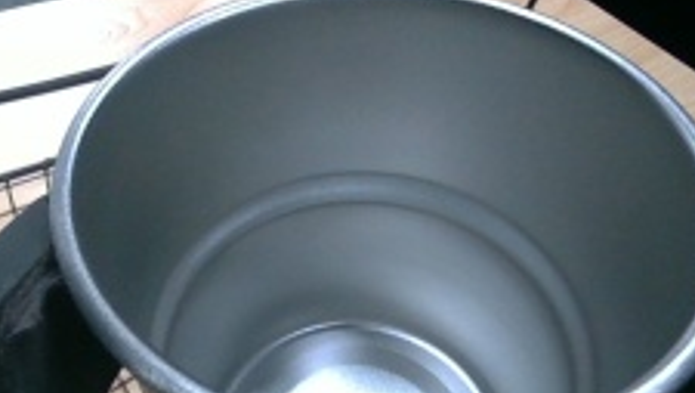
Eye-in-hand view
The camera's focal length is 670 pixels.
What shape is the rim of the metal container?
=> Round
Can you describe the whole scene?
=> The view looks down into a shiny grey metal container with nothing obvious inside it. Around it are light wooden surfaces, part of a dark wire grid and a black object at the lower left.
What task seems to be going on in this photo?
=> Possibly handling or inspecting a container
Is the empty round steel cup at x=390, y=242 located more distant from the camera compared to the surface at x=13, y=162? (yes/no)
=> no
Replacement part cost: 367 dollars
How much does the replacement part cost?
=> 367 dollars
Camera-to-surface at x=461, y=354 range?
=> about 13.0 cm
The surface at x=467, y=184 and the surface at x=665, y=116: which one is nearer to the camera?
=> the surface at x=665, y=116
